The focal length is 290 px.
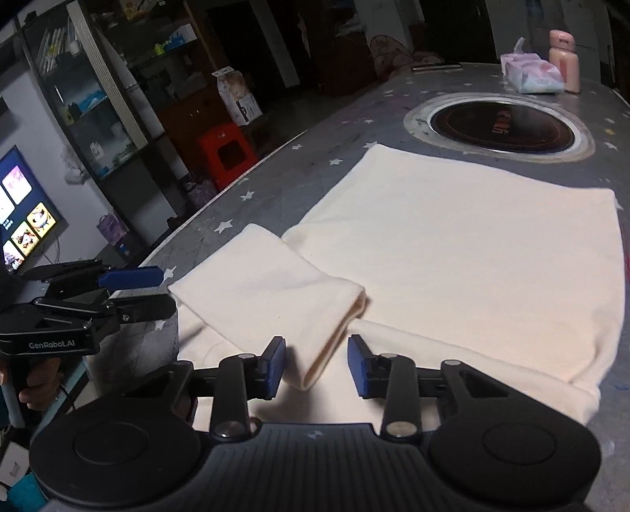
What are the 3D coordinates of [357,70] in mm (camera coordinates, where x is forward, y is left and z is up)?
(3151, -567, 2654)

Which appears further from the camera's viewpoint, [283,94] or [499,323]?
[283,94]

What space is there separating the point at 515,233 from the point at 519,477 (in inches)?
7.79

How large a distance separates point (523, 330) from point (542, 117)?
0.42 m

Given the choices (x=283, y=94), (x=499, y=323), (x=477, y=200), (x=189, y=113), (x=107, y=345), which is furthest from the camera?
(x=283, y=94)

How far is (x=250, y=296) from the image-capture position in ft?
0.67

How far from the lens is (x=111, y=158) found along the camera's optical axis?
4.041 ft

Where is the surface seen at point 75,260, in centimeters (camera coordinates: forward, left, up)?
(142.9, 155.1, 8.2)

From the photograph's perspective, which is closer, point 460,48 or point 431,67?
point 431,67

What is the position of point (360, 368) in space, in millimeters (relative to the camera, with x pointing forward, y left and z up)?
(103, -17, -35)

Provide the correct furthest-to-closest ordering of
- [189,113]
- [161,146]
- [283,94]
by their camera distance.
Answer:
[283,94], [189,113], [161,146]

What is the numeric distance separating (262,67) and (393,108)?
4.44 meters

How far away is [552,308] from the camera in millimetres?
133

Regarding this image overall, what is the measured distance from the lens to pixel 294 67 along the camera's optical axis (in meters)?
3.82

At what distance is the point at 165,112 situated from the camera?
1608mm

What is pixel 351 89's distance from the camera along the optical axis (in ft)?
10.64

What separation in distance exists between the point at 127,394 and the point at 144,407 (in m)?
0.01

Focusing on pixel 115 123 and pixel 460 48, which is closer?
pixel 115 123

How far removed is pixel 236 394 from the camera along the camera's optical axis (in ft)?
0.23

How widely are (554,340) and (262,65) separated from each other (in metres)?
4.92

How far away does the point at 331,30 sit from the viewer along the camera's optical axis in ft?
8.86

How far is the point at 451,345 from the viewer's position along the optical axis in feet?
0.47

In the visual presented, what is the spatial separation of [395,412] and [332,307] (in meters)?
0.11
